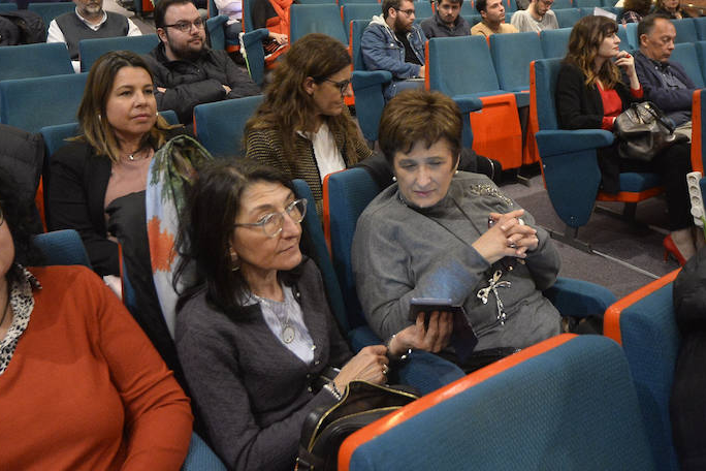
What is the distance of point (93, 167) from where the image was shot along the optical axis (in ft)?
6.50

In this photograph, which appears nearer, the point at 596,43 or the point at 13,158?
the point at 13,158

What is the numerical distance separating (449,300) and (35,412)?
2.42 ft

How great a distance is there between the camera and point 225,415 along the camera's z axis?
1239mm

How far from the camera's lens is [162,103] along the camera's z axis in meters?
3.10

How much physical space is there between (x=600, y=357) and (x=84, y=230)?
1.58 m

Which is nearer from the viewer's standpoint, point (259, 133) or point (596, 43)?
point (259, 133)

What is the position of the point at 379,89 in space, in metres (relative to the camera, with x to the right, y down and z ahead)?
(0.18, -0.93, 3.93)

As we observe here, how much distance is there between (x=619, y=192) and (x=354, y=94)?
1.74 meters

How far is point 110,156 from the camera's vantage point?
1.99 metres

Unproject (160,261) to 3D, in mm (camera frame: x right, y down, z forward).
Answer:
(-402, 50, 1410)

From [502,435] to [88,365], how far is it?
2.44 feet

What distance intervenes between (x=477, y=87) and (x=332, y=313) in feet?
9.15

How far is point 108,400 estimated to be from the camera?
117 centimetres

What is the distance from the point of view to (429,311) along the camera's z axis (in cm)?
132

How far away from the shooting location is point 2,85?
8.96ft

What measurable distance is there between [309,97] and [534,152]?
2255 millimetres

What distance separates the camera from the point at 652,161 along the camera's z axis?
294 cm

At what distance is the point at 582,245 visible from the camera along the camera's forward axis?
3093 mm

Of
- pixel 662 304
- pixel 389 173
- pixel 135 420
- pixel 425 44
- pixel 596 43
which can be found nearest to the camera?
pixel 662 304

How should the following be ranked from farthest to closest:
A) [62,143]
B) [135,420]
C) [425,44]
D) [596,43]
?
[425,44]
[596,43]
[62,143]
[135,420]

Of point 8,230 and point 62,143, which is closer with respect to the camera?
point 8,230

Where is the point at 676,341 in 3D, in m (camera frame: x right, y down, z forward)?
(0.53, 0.17, 1.00)
